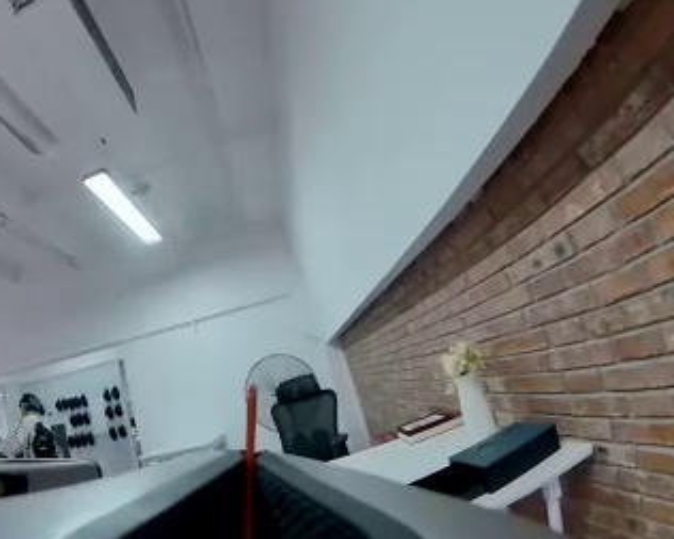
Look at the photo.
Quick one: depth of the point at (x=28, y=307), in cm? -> About 320cm
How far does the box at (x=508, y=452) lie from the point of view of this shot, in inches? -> About 26in
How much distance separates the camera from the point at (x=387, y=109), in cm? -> About 96cm
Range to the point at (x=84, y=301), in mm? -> About 3398mm
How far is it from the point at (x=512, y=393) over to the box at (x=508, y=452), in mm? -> About 319mm
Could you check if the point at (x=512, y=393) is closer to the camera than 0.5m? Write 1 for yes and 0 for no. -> 0
